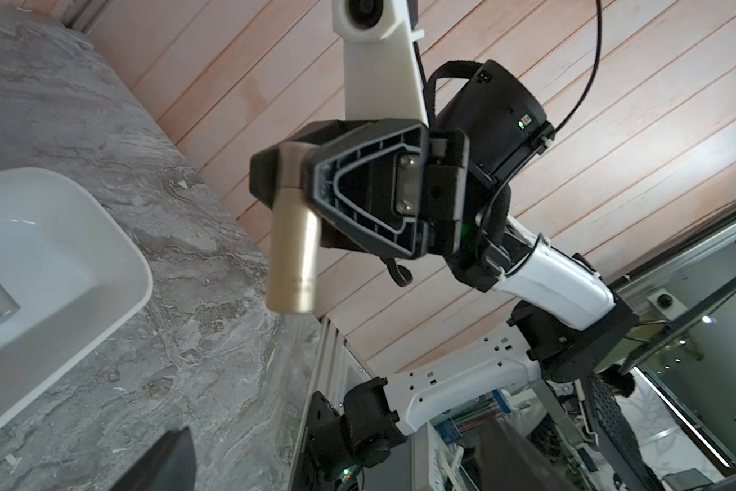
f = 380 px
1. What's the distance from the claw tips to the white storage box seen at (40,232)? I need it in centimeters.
42.2 cm
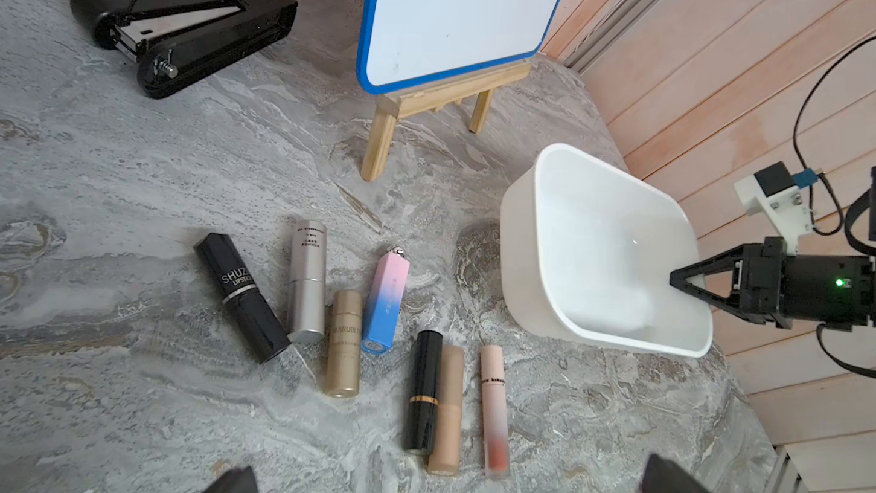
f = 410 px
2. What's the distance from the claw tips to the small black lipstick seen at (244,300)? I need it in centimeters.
18.1 cm
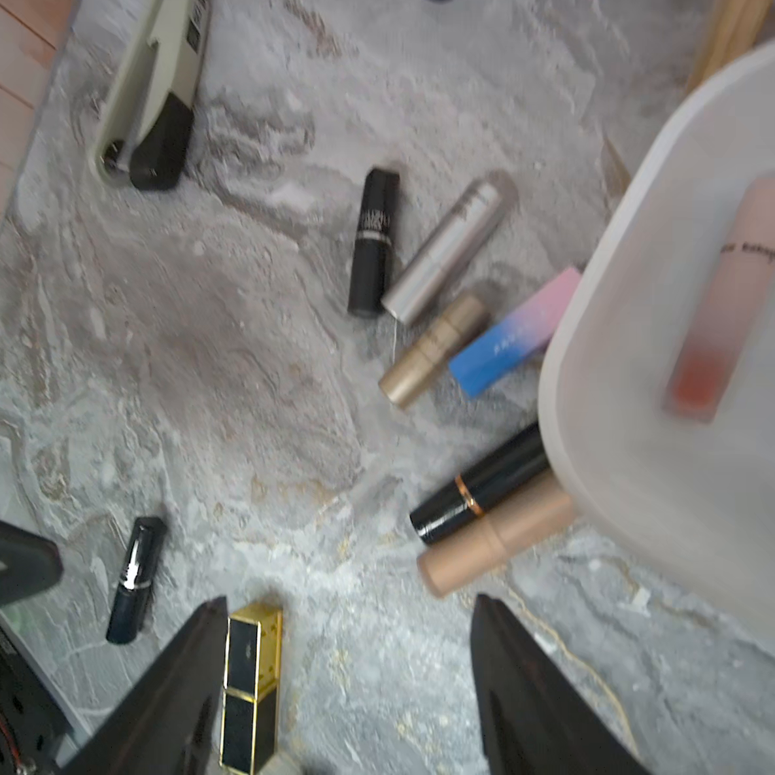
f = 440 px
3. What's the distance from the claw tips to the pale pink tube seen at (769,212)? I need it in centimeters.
20.0 cm
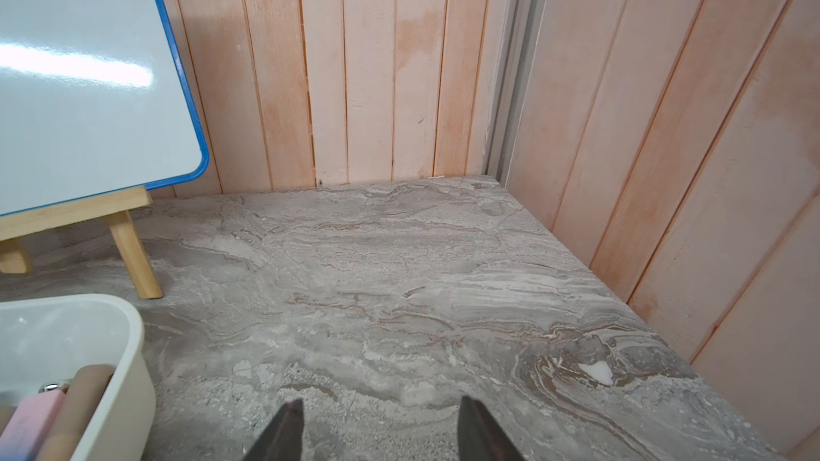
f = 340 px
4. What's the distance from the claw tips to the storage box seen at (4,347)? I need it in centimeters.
26.7 cm
